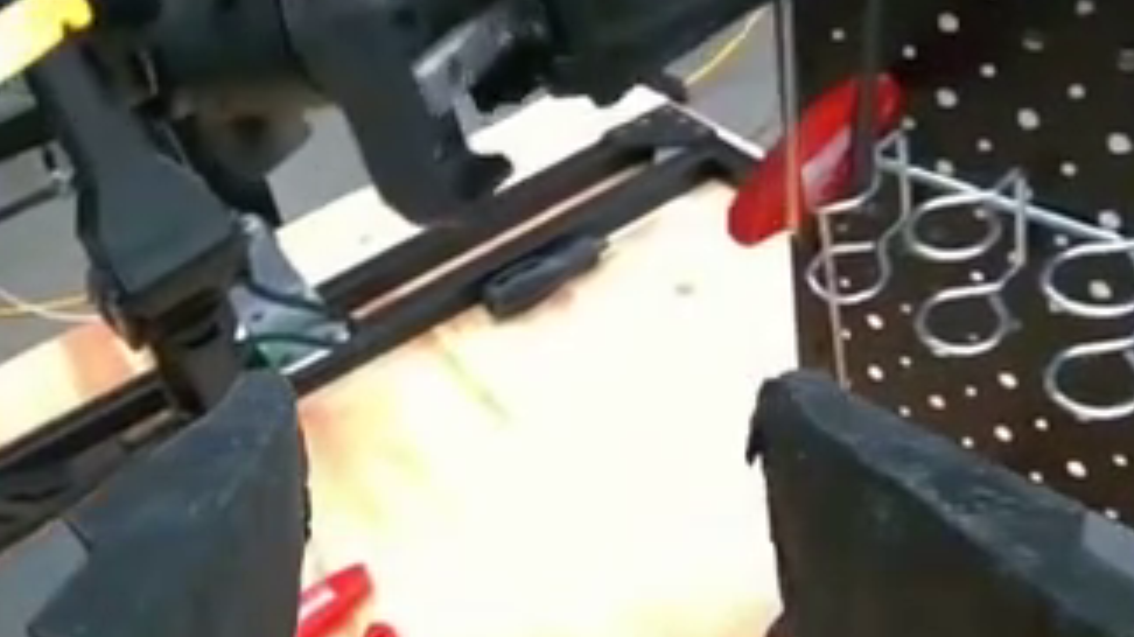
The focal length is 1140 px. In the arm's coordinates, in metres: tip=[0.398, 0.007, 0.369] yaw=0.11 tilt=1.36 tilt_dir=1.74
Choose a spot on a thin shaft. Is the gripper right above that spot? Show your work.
Thin shaft: at (789, 64)
Going straight down, the gripper lands: below the image
Error right in the image ≈ 0.082 m
Error up in the image ≈ 0.268 m
Image right, in the arm's axes = (cos(yaw), sin(yaw)) = (cos(0.11), sin(0.11)) = (0.994, 0.110)
Image up, in the arm's axes = (-sin(yaw), cos(yaw)) = (-0.110, 0.994)
Move = error right · image right + error up · image up = 0.082 · (0.994, 0.110) + 0.268 · (-0.110, 0.994) = (0.052, 0.275) m
Target = tip + move = (0.398, 0.007) + (0.052, 0.275) = (0.450, 0.282) m
Length of the move = √(0.052² + 0.275²) = 0.280 m
Lined up (within 0.02 m)? 0.280 ≥ 0.02, so no
